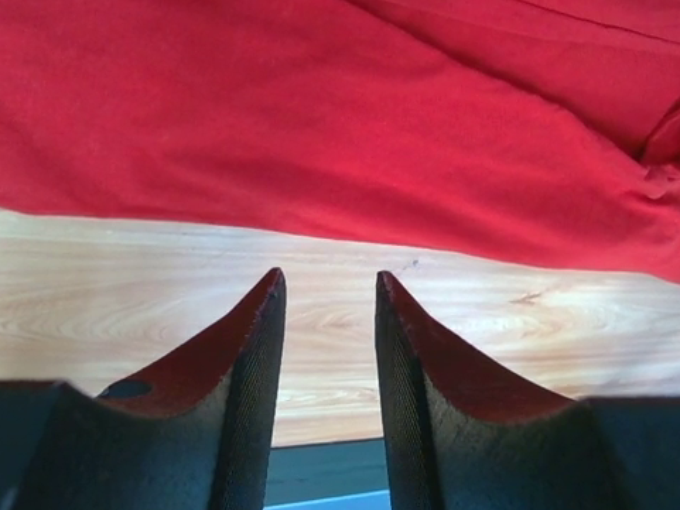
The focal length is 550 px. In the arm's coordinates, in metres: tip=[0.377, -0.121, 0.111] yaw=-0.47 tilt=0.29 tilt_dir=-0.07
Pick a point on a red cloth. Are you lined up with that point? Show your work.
Red cloth: pixel (508, 62)
Going straight down, the gripper lands at: (267, 98)
Gap right in the image: about 0.103 m
Gap up in the image: about 0.003 m
Image right, in the arm's axes = (cos(yaw), sin(yaw)) = (cos(-0.47), sin(-0.47)) = (0.892, -0.453)
Image up, in the arm's axes = (-sin(yaw), cos(yaw)) = (0.453, 0.892)
Move = gap right * image right + gap up * image up = 0.103 * (0.892, -0.453) + 0.003 * (0.453, 0.892) = (0.093, -0.044) m
Target = tip + move = (0.377, -0.121) + (0.093, -0.044) = (0.470, -0.165) m
Distance to move = sqrt(0.093^2 + (-0.044)^2) = 0.103 m
Lined up (within 0.02 m)? 0.103 >= 0.02, so no
